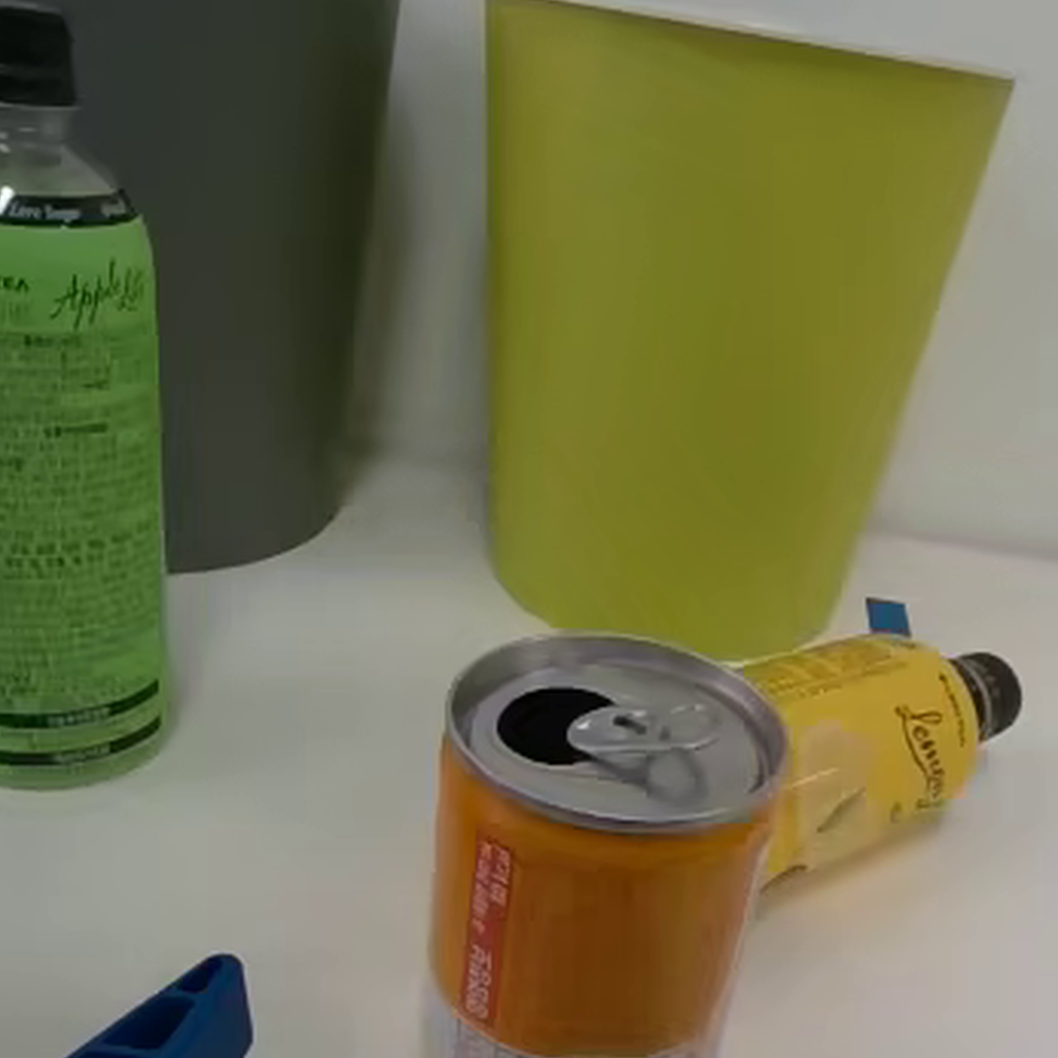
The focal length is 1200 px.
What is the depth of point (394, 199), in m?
0.562
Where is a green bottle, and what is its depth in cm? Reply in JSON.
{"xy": [56, 419], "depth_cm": 29.8}
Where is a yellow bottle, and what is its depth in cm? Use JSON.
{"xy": [849, 766], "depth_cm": 33.8}
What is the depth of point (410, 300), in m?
0.586
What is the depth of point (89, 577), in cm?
32.2
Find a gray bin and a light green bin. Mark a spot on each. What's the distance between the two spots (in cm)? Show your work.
Gray bin: pixel (221, 236), depth ≈ 41.7 cm
Light green bin: pixel (724, 327), depth ≈ 40.6 cm
Offset across the image ≈ 18.0 cm
Depth offset = 41.7 - 40.6 = 1.1 cm
Distance = √(offset across the image² + depth offset²) = √(18.0² + 1.1²) = 18.0 cm
